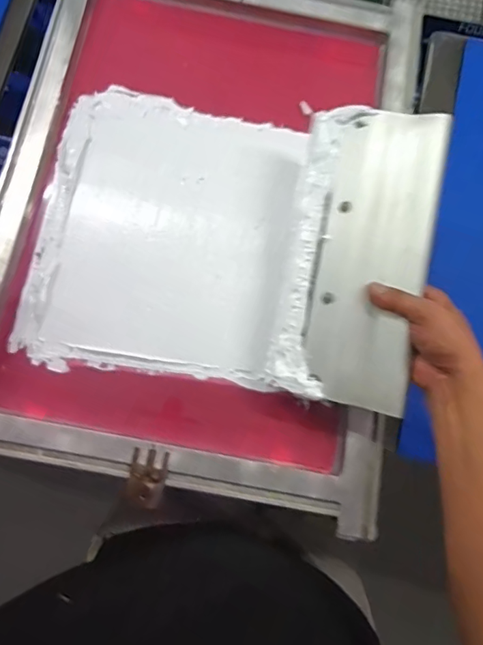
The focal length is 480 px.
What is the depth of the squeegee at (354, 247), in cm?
49.8
